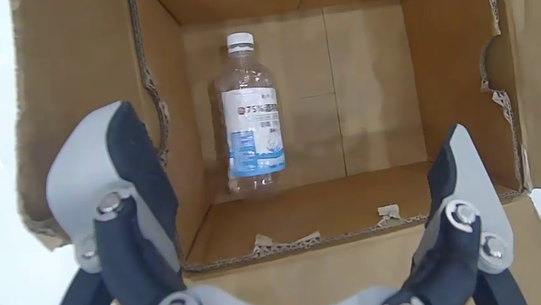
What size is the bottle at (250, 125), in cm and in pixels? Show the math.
Actual span ≈ 17.6 cm
Edge pixels: (238, 33), (259, 193)
Span in pixels = √((259 - 238)² + (193 - 33)²) = 161 px
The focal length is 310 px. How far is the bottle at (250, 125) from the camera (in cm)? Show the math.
Depth = focal length · actual span / span in pixels = 310 · 17.6 / 161 = 33.9 cm
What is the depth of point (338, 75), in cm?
39.8
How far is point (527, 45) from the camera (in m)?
0.248
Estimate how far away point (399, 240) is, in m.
0.240
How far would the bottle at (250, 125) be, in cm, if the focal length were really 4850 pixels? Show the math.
Depth = focal length · actual span / span in pixels = 4850 · 17.6 / 161 = 530.2 cm
